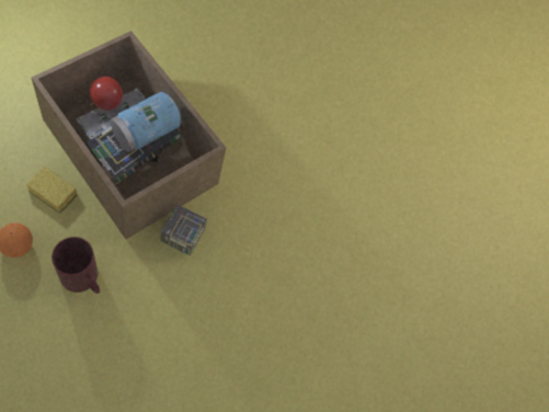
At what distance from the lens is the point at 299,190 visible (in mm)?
1467

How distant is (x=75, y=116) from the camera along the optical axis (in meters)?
1.44

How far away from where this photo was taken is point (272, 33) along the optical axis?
166.8cm

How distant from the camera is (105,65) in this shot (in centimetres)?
139.4

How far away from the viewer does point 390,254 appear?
1.44 metres

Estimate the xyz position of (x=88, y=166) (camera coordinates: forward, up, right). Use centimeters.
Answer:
(125.0, 8.5, -39.8)

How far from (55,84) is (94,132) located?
0.455ft

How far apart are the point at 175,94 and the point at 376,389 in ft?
2.52

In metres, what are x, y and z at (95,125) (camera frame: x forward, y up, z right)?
(1.369, 0.189, -0.419)

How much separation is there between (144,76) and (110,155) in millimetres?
239

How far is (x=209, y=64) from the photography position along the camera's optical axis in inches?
62.35

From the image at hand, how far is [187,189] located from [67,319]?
380 millimetres

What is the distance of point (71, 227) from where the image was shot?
1.32 metres

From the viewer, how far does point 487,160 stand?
1.61 meters

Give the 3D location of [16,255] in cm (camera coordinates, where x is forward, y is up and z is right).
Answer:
(122.9, -10.7, -54.6)

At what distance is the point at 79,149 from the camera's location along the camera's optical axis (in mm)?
1237
